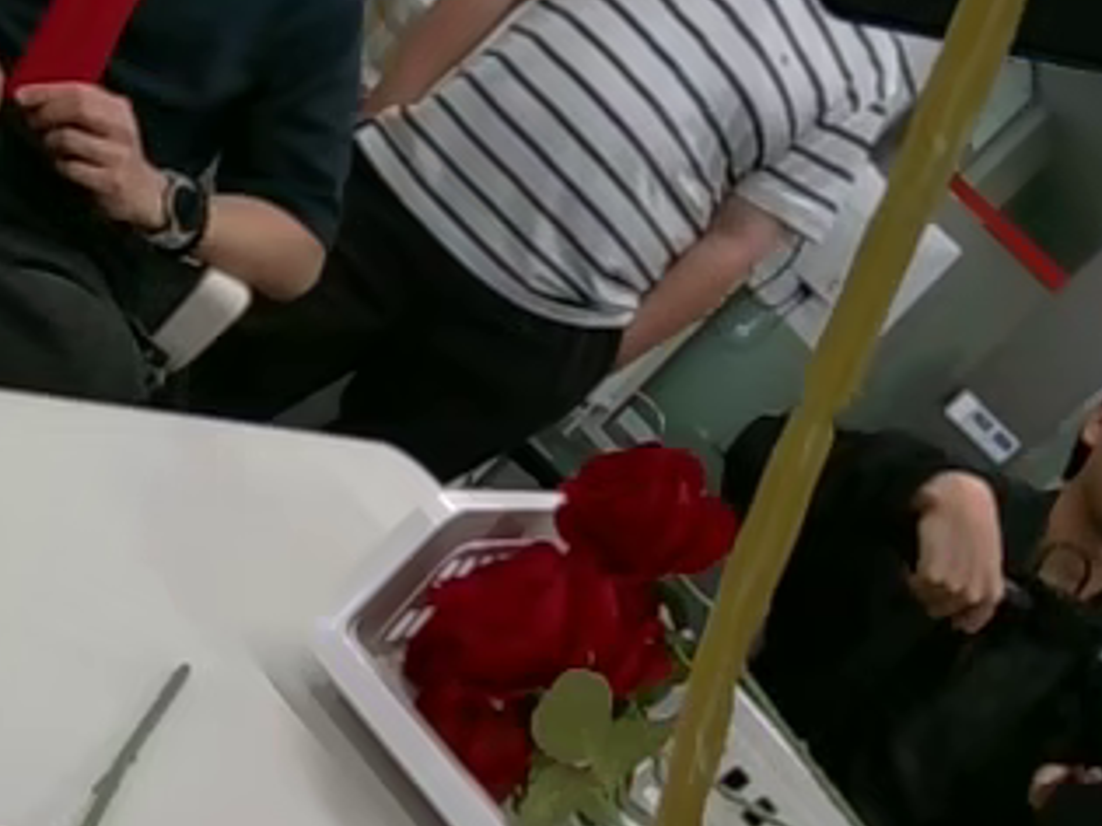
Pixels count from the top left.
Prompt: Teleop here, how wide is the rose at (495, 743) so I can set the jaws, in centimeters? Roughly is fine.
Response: 4 centimeters

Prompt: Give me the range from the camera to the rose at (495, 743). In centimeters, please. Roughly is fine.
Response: 69 centimeters

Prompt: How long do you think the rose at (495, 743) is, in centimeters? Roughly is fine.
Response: 6 centimeters

